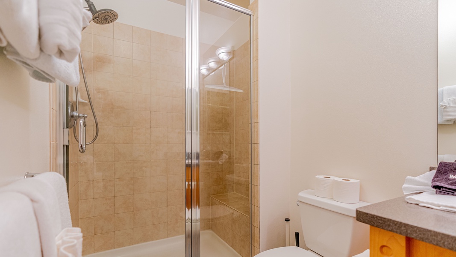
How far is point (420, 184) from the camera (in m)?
0.899
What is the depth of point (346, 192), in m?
1.199
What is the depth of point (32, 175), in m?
0.575
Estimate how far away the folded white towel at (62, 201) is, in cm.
53.0
